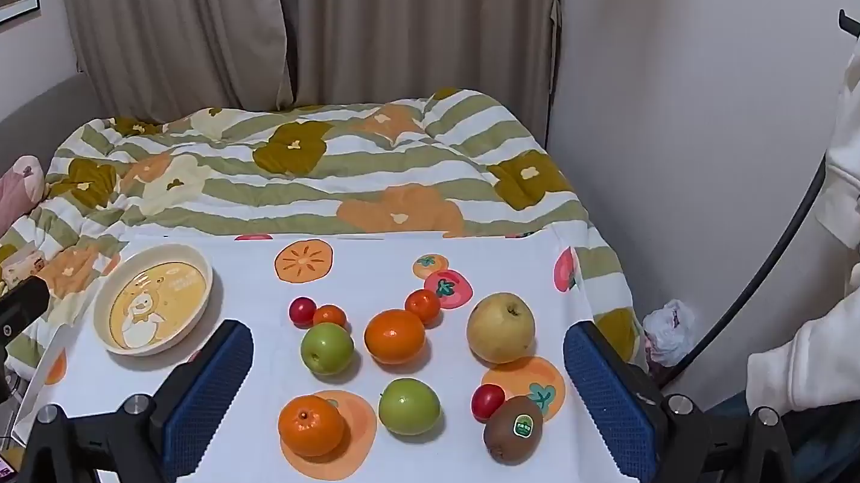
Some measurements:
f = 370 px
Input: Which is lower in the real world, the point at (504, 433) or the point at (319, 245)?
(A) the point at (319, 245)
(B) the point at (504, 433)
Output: A
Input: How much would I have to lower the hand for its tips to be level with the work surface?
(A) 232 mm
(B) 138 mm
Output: A
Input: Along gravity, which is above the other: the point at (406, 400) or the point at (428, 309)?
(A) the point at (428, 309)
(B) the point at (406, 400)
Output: B
